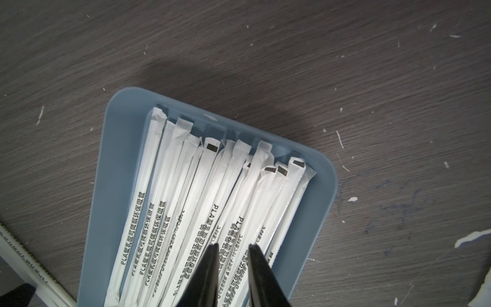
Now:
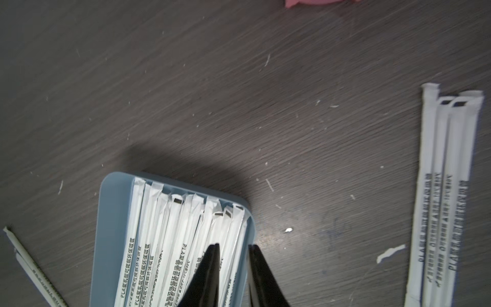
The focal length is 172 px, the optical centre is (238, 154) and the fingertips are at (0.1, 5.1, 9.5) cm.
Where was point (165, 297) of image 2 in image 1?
[181, 268]
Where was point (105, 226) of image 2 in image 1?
[107, 169]
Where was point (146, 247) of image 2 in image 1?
[161, 205]
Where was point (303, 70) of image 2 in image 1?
out of view
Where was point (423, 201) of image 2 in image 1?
out of view
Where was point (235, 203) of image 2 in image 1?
[294, 157]
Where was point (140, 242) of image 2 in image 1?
[152, 198]
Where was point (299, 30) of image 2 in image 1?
out of view
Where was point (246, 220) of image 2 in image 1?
[307, 180]
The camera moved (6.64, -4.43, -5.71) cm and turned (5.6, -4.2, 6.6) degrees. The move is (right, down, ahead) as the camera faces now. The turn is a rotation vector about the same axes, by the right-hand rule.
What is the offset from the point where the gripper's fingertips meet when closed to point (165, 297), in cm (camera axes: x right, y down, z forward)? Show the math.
In image 1: (181, 268)
Lens distortion: small
Corrected for the turn = (181, 268) rotated by (-5.6, 4.2, -6.6) degrees = (206, 297)
Parallax in x = 206 − 165 = 41 px
Pixels from centre = 206 − 238 = -32 px
Depth = (focal length × move right − pixels from centre × move ahead) ÷ parallax = (172 × 6.64 − (-32) × (-5.71)) ÷ 41 = (1142.08 − 182.72) ÷ 41 = 959.36 ÷ 41 = 23.4 cm
Right of the camera ≈ -10.0 cm
Down from the camera ≈ 18.2 cm
From the fingertips = (right, down, depth) − fingertips = (-10.0, 18.2, 23.4) − (0.1, 5.1, 9.5) = (-10.1, 13.1, 13.9) cm
Between the fingers? no
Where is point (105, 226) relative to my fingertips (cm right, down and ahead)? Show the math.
In image 1: (107, 169)
Lens distortion: small, but non-square pixels can throw off triangulation
Depth ≈ 20.8 cm
Right of the camera ≈ -16.2 cm
Down from the camera ≈ 8.2 cm
From the fingertips = (right, down, depth) − fingertips = (-16.2, 8.2, 20.8) − (0.1, 5.1, 9.5) = (-16.3, 3.1, 11.3) cm
Between the fingers? no
